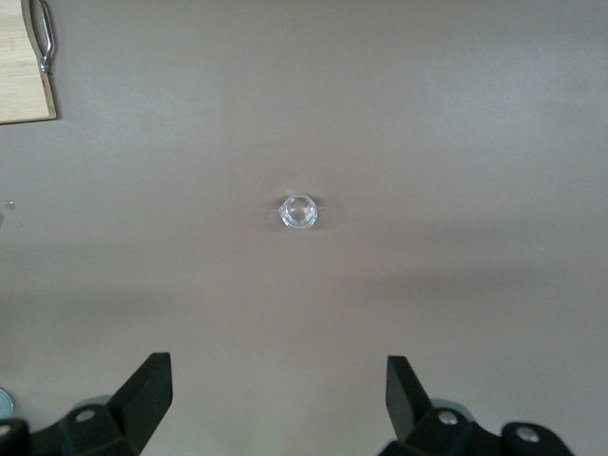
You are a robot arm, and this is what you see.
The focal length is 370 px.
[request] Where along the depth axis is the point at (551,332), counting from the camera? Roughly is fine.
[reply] 60 cm
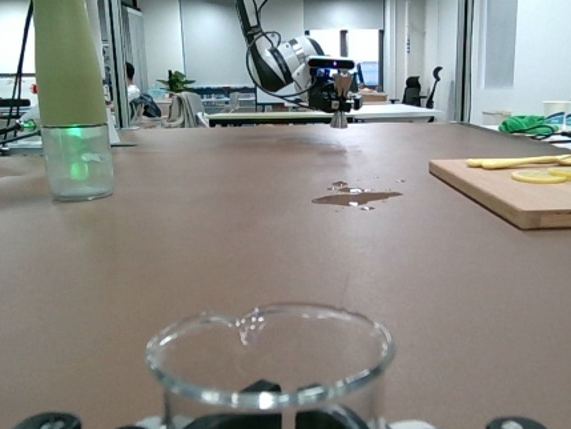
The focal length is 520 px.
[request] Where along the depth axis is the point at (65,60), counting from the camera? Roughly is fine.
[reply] 57 cm
